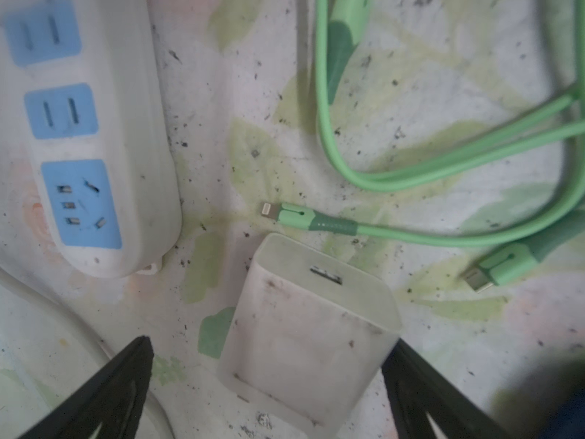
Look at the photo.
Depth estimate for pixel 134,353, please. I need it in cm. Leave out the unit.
8.1
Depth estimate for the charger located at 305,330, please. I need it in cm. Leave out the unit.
8.5
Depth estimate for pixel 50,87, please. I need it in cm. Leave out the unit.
7.9
